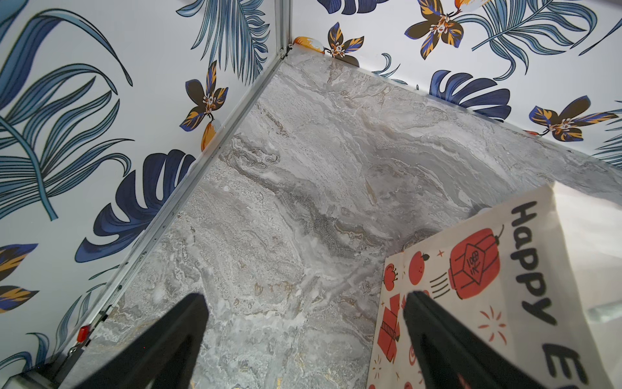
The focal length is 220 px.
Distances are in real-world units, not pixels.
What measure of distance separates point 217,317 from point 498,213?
13.56 inches

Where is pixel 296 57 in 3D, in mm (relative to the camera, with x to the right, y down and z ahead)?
(-24, -292, 544)

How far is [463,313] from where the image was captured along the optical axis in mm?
173

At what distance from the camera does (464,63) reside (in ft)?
1.540

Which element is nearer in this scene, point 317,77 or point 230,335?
point 230,335

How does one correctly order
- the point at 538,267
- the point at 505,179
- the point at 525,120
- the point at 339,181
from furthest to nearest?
the point at 525,120 > the point at 505,179 > the point at 339,181 > the point at 538,267

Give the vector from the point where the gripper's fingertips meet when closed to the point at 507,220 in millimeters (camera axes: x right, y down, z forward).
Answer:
(145, -24, 61)

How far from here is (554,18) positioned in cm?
36.7

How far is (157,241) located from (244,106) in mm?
308

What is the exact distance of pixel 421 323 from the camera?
0.087m

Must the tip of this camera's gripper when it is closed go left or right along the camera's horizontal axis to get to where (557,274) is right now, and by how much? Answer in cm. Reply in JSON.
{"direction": "right", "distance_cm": 13.9}

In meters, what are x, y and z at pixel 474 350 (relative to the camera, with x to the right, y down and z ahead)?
(0.049, 0.046, 0.063)

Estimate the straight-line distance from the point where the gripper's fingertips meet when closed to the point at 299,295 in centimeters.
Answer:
25.6

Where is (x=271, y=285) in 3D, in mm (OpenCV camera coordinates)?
(-54, 146, 330)

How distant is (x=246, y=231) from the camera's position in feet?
1.180

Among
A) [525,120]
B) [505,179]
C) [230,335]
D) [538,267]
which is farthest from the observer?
[525,120]

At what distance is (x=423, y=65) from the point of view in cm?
50.6

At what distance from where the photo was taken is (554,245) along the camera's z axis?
0.125 m

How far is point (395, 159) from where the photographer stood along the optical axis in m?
0.441

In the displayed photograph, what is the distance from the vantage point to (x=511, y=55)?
0.426 metres

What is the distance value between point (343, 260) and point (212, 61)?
0.396 metres

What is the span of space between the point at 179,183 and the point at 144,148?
0.357 ft

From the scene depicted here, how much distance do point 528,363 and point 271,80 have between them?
1.759 ft

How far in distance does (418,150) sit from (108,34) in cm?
50.3

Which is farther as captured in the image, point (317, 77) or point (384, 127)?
point (317, 77)

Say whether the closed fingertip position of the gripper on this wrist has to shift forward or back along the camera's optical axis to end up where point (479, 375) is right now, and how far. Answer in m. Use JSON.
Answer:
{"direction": "back", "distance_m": 0.036}

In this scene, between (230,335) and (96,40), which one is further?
(230,335)
